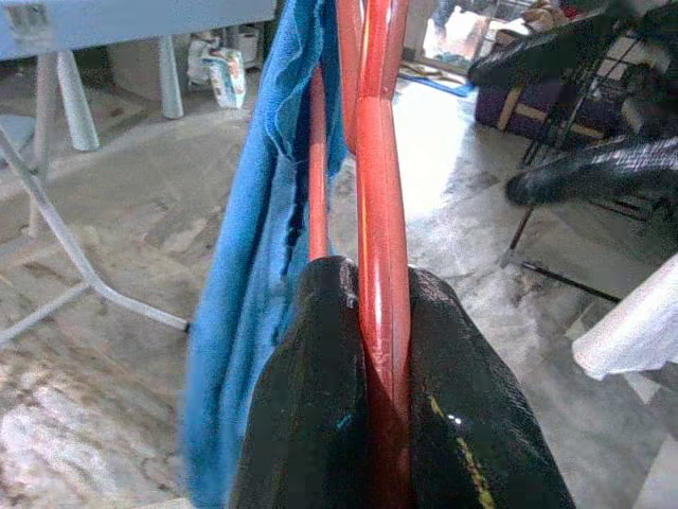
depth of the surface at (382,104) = 8.4 centimetres
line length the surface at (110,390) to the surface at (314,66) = 89.8 centimetres
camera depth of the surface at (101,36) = 38.6 centimetres
